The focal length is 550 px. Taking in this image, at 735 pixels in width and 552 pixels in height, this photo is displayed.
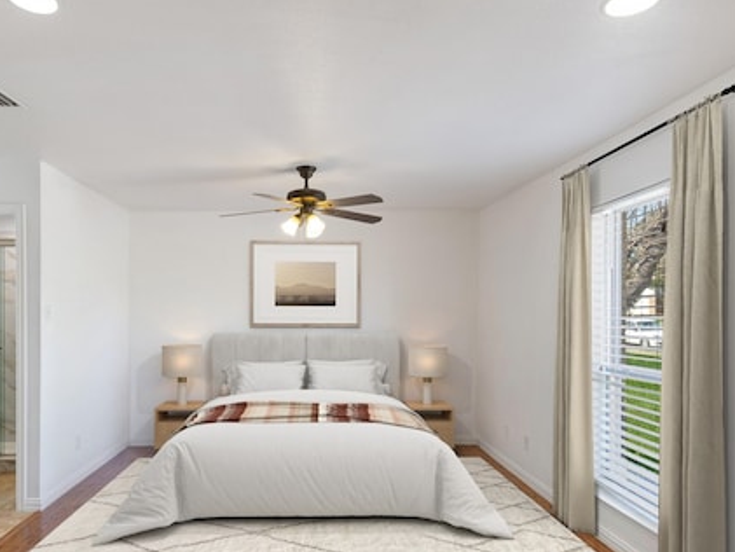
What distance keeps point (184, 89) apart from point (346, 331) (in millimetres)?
3507

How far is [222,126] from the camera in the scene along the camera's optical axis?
3058mm

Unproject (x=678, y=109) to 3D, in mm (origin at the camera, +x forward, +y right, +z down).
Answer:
(2941, 1478, -794)

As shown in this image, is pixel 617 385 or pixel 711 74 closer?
pixel 711 74

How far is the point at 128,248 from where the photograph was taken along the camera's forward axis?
213 inches

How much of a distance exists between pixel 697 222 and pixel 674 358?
0.61 m

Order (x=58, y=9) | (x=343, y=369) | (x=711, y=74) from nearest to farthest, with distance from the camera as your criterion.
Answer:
(x=58, y=9) → (x=711, y=74) → (x=343, y=369)

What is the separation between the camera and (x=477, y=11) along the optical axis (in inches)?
79.5

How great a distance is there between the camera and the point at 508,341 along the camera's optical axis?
16.4ft

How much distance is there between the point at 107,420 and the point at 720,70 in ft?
16.1

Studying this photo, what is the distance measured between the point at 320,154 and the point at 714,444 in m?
2.58

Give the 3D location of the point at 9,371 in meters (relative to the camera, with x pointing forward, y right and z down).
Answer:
(5.07, -3.58, 0.95)

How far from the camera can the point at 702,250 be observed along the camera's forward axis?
254 centimetres

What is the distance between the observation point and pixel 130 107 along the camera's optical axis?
8.95ft

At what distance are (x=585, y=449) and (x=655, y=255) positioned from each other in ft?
4.01

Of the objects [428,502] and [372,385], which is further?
[372,385]

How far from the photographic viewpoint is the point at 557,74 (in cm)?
258

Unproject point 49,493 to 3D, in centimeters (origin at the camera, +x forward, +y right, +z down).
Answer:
(358, -225, 154)

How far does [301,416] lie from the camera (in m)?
3.74

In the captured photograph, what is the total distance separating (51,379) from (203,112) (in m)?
2.28

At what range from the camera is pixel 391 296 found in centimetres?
577

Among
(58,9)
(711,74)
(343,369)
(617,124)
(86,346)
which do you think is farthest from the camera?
(343,369)
